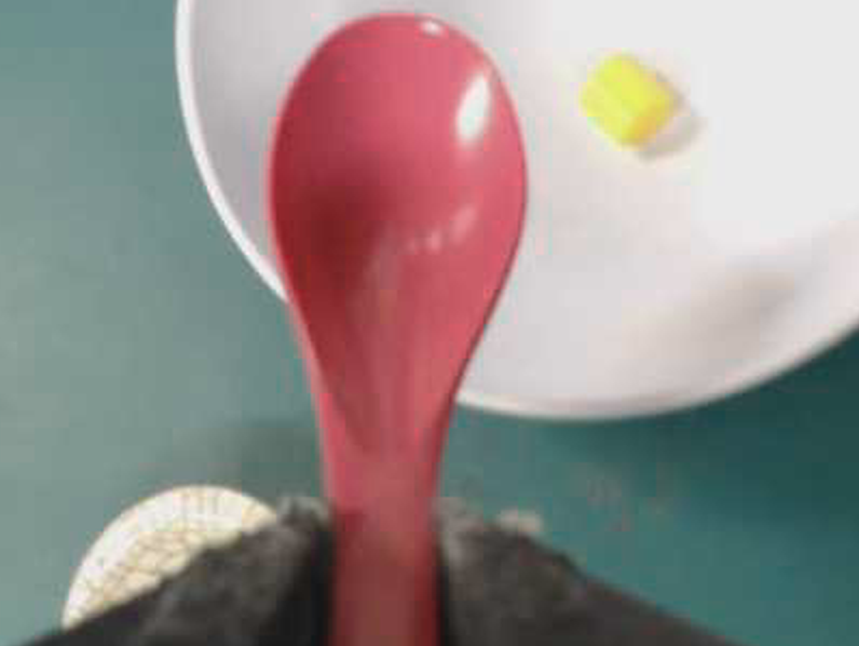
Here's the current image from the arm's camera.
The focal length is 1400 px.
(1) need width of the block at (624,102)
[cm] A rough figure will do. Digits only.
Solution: 2
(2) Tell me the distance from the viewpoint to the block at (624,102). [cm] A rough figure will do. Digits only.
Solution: 28
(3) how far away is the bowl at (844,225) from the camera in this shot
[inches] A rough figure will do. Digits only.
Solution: 10
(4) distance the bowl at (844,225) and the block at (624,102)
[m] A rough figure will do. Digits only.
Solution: 0.05
